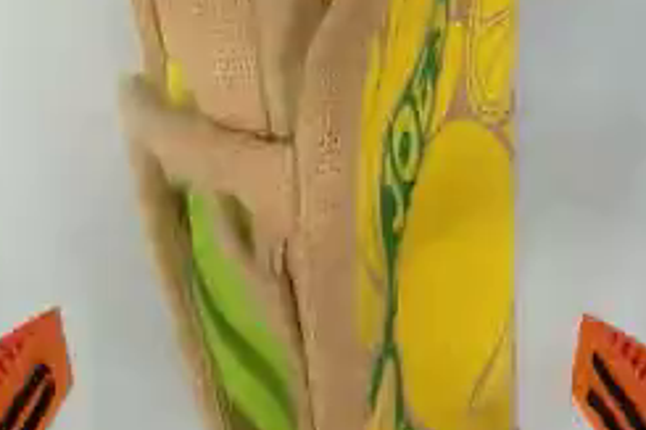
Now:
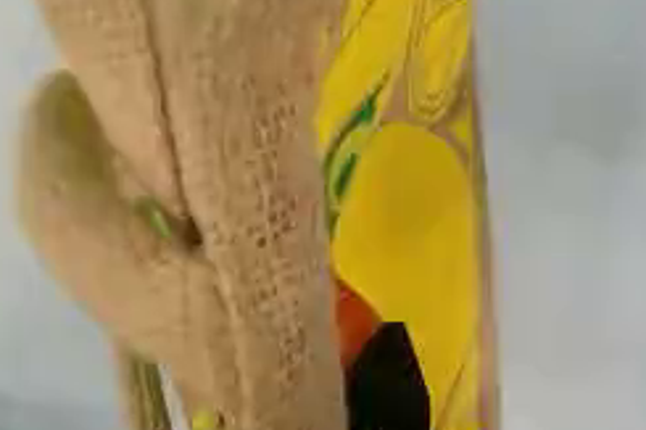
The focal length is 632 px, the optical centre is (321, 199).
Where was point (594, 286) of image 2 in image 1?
hidden
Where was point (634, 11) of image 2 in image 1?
[636, 61]
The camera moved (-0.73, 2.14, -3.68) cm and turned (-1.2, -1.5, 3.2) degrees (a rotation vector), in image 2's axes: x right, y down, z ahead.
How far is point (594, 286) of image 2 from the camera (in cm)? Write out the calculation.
In image 1: hidden, so can't triangulate
Estimated depth: about 51.8 cm
